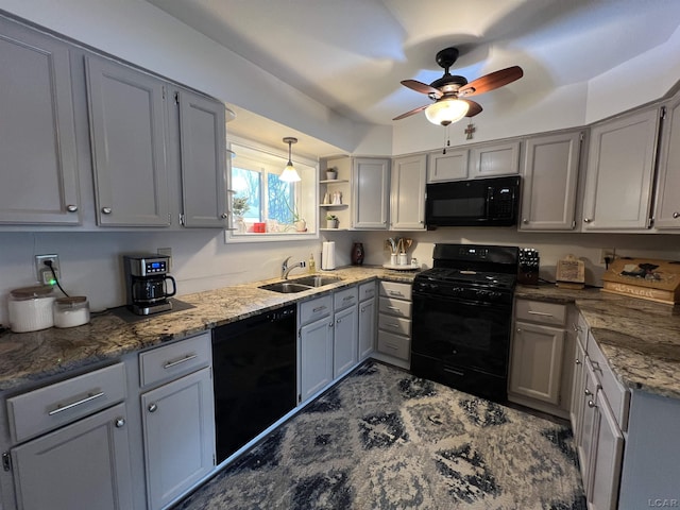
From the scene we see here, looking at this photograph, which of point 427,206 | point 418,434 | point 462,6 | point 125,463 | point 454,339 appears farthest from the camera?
point 427,206

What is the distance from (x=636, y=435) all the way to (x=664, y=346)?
1.62 feet

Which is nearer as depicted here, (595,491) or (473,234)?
(595,491)

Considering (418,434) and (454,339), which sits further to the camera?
(454,339)

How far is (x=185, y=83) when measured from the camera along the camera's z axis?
156 cm

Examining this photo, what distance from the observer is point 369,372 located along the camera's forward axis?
106 inches

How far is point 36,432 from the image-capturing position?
942mm

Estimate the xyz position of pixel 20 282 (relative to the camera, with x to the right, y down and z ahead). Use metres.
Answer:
(-1.51, 0.13, 1.33)

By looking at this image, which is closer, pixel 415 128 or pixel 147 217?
pixel 147 217

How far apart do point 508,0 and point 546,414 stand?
2.65 meters

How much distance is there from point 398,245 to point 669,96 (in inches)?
86.8

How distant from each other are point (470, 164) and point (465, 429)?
2177mm

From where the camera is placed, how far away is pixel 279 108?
2.06 metres

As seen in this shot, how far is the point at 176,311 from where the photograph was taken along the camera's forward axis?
1576 millimetres

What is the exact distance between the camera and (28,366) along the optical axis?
942mm

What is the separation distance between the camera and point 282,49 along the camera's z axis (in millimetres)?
1729

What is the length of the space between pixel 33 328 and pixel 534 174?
3.33m

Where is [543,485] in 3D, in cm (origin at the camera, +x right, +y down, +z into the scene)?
(110, 125, 153)

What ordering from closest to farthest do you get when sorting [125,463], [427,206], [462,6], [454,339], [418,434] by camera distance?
1. [125,463]
2. [462,6]
3. [418,434]
4. [454,339]
5. [427,206]

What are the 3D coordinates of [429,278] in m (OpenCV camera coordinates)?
(0.80, 0.21, 2.50)

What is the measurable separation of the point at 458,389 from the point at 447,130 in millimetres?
2358

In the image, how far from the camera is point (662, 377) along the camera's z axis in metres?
0.93

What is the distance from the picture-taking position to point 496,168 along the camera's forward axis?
8.20 ft
